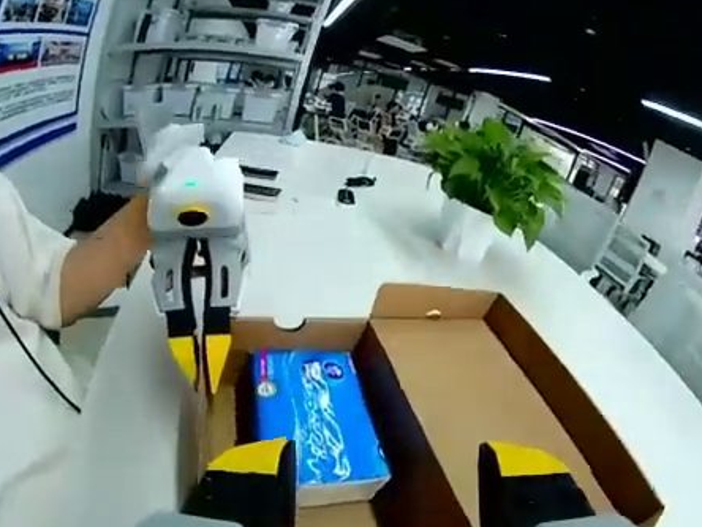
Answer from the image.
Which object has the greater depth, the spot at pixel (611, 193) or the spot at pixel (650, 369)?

the spot at pixel (611, 193)

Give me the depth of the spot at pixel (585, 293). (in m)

0.83 m

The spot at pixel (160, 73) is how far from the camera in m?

2.67 m

